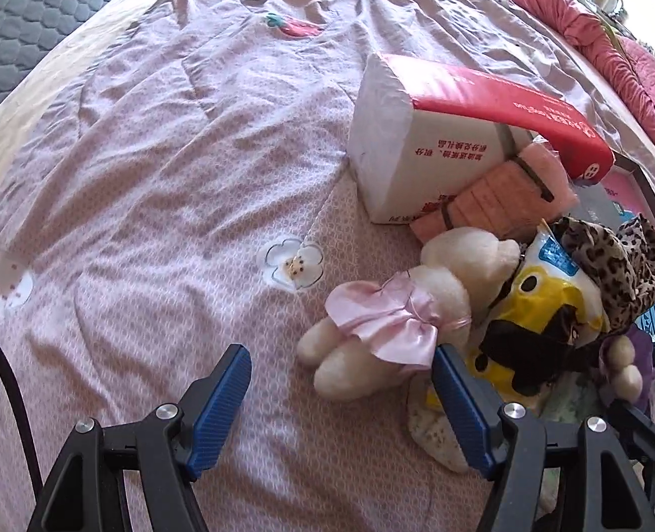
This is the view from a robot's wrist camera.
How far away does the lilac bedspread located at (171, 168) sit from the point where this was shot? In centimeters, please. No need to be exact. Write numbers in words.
Seventeen centimetres.

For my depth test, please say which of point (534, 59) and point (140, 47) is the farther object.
Point (534, 59).

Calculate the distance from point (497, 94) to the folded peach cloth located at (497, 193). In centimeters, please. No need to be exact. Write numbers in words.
Six centimetres.

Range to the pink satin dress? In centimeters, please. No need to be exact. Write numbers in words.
Eleven centimetres.

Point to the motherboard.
Not in frame.

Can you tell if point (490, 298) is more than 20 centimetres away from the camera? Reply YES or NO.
NO.

